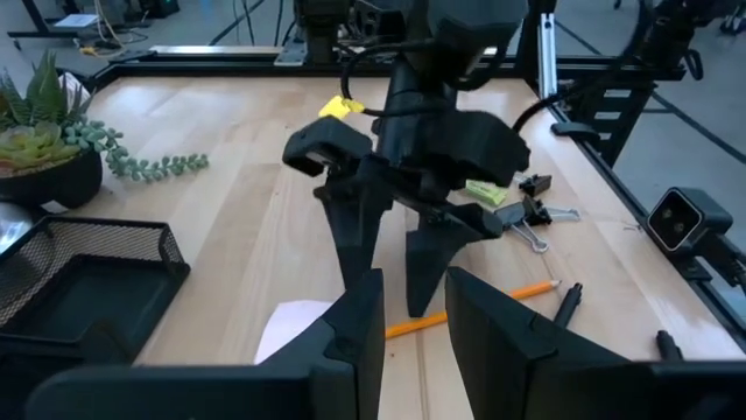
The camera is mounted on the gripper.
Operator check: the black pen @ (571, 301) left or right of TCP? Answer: Right, as far as I can tell.
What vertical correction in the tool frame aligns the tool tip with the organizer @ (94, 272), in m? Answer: The TCP, moving up or down in the tool frame to center on the organizer @ (94, 272), needs to go 0.097 metres down.
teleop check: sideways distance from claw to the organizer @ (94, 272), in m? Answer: 0.246 metres left to line up with the organizer @ (94, 272).
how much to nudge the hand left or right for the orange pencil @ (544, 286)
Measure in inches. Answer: Something like 4.9 inches right.
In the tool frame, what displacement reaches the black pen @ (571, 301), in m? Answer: In the end effector's own frame, reaching the black pen @ (571, 301) takes a move of 0.140 metres right, 0.107 metres down and 0.152 metres forward.
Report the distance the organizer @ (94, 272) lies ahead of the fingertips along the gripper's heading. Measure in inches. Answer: About 7.1 inches.
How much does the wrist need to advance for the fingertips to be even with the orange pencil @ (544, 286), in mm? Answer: Approximately 169 millimetres.
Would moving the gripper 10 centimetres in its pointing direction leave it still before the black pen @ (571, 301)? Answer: Yes
